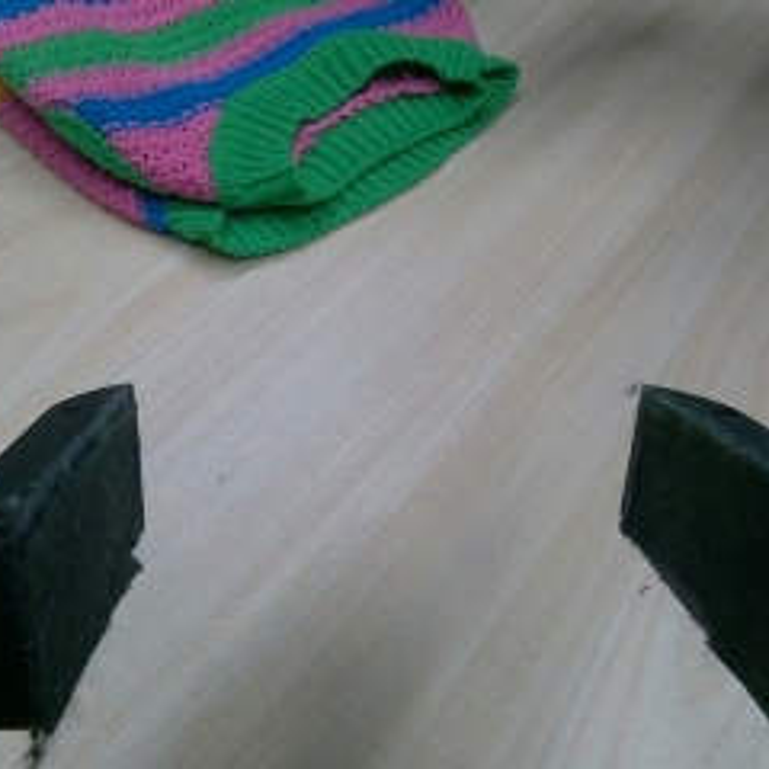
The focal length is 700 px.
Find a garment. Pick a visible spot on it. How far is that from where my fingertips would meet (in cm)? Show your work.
Where the fingertips would meet: at (383, 430), depth ~ 11.4 cm
Garment: at (235, 110), depth ~ 21.0 cm
Ahead = object depth - fingertip depth = 21.0 - 11.4 = 9.6 cm
Right of the fingertips ~ -3.6 cm
Down from the fingertips ~ -9.1 cm
Straight-line distance = sqrt(ahead**2 + right**2 + down**2) = sqrt(9.6**2 + (-3.6)**2 + (-9.1)**2) = 13.7 cm
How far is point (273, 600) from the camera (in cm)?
14.3
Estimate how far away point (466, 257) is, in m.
0.206
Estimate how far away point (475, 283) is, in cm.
20.0
